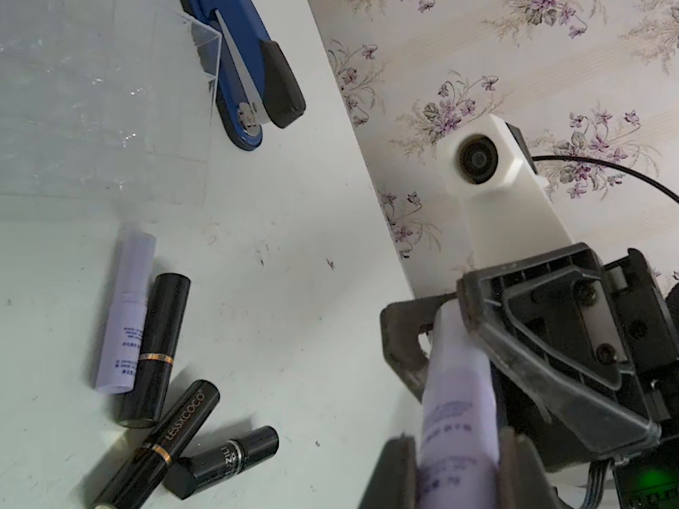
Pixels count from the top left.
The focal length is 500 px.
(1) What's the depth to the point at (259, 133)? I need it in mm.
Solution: approx. 466 mm
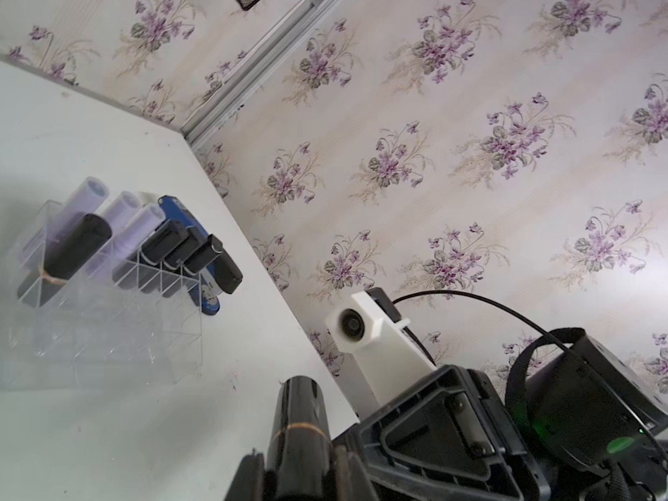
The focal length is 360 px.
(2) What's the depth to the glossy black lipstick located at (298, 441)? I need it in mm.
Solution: approx. 94 mm
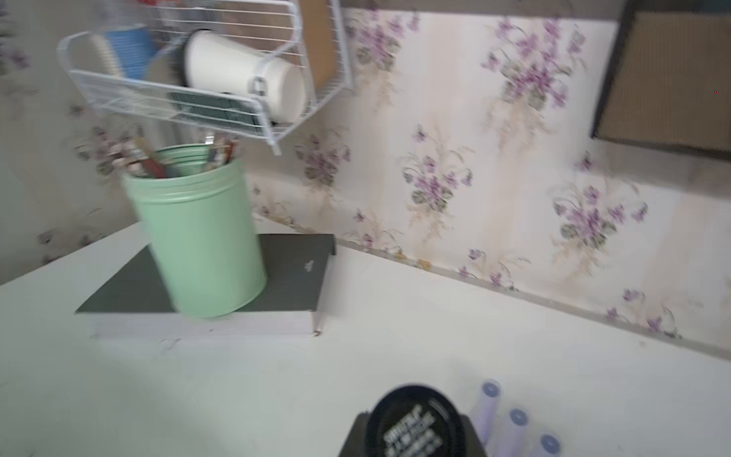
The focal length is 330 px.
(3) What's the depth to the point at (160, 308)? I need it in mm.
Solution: approx. 423 mm
